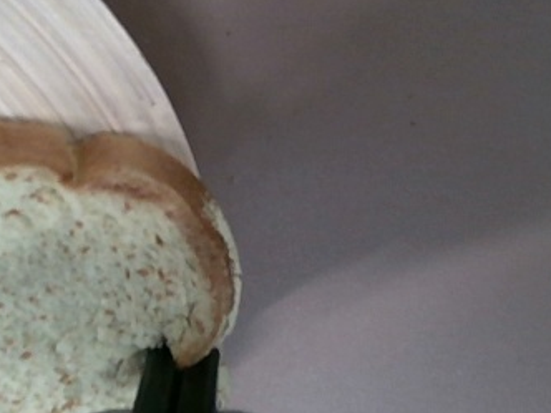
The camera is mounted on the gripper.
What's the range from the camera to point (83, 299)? Approx. 13.8cm
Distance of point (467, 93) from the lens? Approx. 16.5cm
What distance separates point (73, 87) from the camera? Approx. 12.7cm
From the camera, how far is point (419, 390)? Approx. 21.8cm
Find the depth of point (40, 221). Approx. 12.7cm
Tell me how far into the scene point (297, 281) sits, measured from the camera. Approx. 18.6cm
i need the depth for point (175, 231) Approx. 13.3cm
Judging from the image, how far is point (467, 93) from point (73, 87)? Approx. 9.8cm
